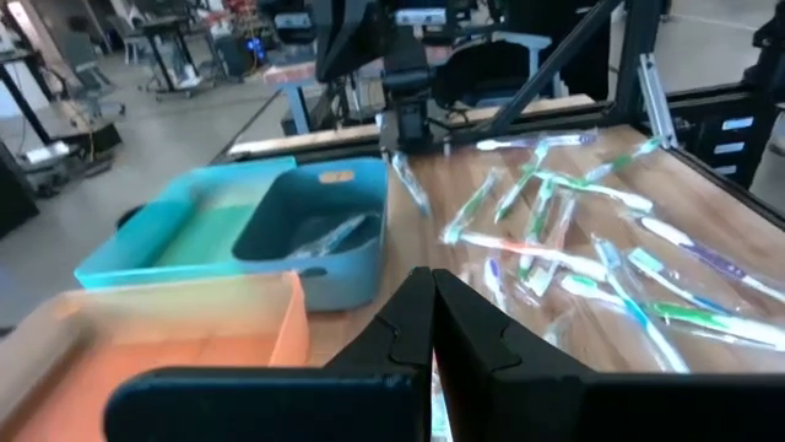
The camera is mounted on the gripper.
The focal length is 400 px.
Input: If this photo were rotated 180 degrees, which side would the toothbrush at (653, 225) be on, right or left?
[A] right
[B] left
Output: B
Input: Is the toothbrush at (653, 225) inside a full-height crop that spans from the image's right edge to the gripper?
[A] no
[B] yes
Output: B
